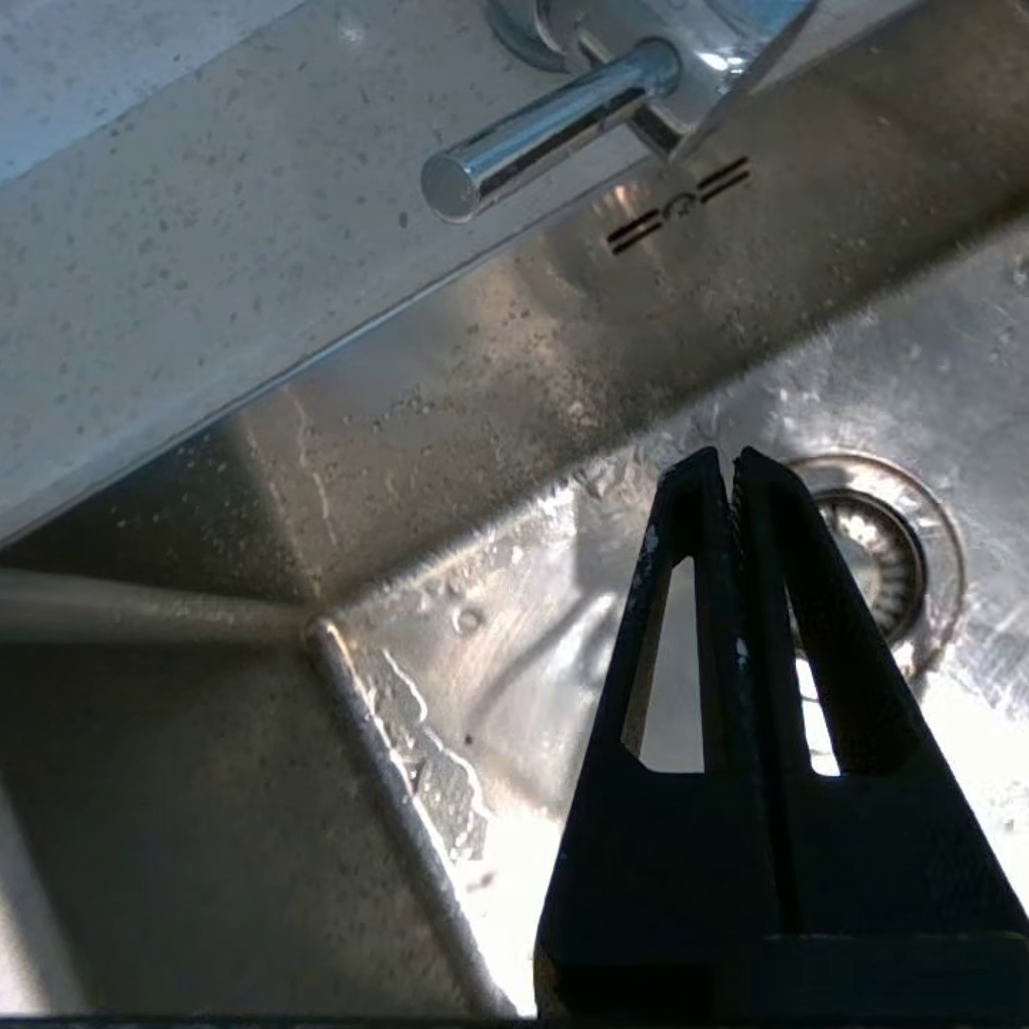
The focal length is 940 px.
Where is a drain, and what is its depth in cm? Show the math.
Position in the image: (885, 516)
Opposite edges: (850, 454), (950, 639)
Apparent size = sqrt((950 - 850)**2 + (639 - 454)**2) = 210 px
Actual size ~ 10.1 cm
Depth = focal length * actual size / apparent size = 940 * 10.1 / 210 = 45.2 cm
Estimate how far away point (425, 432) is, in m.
0.346
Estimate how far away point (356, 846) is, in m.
0.426
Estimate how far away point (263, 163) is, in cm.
26.9
